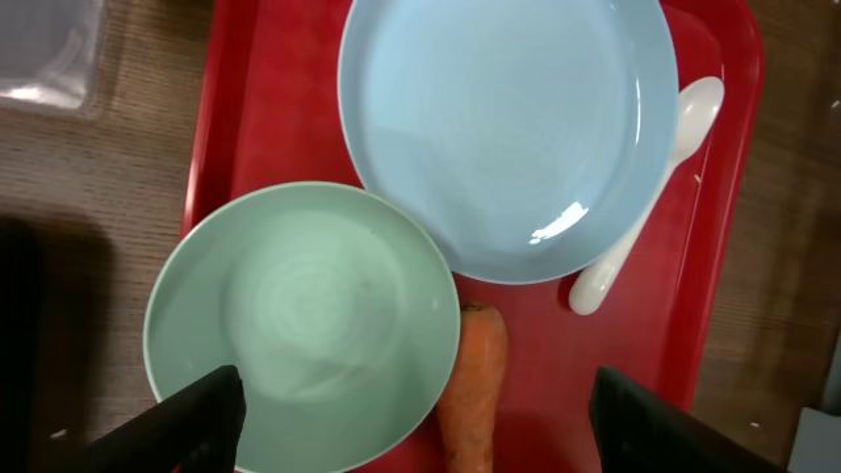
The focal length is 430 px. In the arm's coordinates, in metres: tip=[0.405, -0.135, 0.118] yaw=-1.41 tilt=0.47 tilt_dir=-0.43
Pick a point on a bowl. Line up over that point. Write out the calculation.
Bowl: at (305, 296)
Going straight down, the gripper lands at: (351, 287)
Error right in the image ≈ -0.023 m
Error up in the image ≈ -0.003 m
Image right, in the arm's axes = (cos(yaw), sin(yaw)) = (cos(-1.41), sin(-1.41)) = (0.160, -0.987)
Image up, in the arm's axes = (-sin(yaw), cos(yaw)) = (0.987, 0.160)
Move = error right · image right + error up · image up = -0.023 · (0.160, -0.987) + (-0.003) · (0.987, 0.160) = (-0.007, 0.022) m
Target = tip + move = (0.405, -0.135) + (-0.007, 0.022) = (0.398, -0.113) m
Distance to move = √((-0.007)² + 0.022²) = 0.023 m
Lined up before moving (within 0.02 m)? 0.023 ≥ 0.02, so no
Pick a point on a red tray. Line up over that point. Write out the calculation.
Red tray: at (270, 142)
Going straight down, the gripper lands at: (351, 287)
Error right in the image ≈ -0.038 m
Error up in the image ≈ 0.069 m
Image right, in the arm's axes = (cos(yaw), sin(yaw)) = (cos(-1.41), sin(-1.41)) = (0.160, -0.987)
Image up, in the arm's axes = (-sin(yaw), cos(yaw)) = (0.987, 0.160)
Move = error right · image right + error up · image up = -0.038 · (0.160, -0.987) + 0.069 · (0.987, 0.160) = (0.062, 0.049) m
Target = tip + move = (0.405, -0.135) + (0.062, 0.049) = (0.467, -0.086) m
Distance to move = √(0.062² + 0.049²) = 0.079 m
Lined up before moving (within 0.02 m)? 0.079 ≥ 0.02, so no
